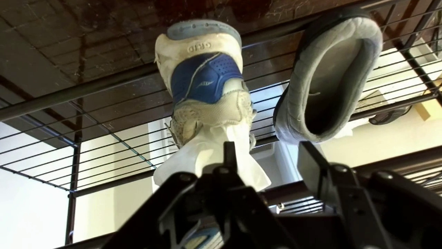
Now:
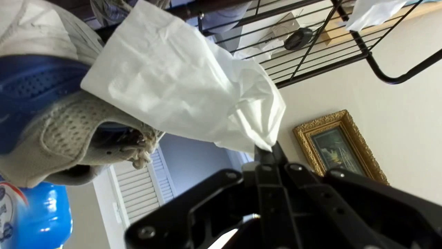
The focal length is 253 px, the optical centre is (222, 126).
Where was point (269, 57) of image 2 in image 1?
[350, 132]
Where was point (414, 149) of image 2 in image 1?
out of view
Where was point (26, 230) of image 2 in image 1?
out of view
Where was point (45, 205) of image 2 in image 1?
out of view
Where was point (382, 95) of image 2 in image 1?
out of view
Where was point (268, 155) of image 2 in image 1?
on the gripper
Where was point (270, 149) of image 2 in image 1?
moved
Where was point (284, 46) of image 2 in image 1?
[367, 122]
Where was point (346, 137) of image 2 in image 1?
out of view
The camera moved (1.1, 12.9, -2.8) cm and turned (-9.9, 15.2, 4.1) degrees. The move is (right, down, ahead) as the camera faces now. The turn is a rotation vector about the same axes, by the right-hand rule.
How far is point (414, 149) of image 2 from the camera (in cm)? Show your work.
Same point in image 1: out of view, so can't triangulate
Depth ≈ 140.5 cm
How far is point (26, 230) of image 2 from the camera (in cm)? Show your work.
Same point in image 1: out of view, so can't triangulate
Depth ≈ 31.7 cm
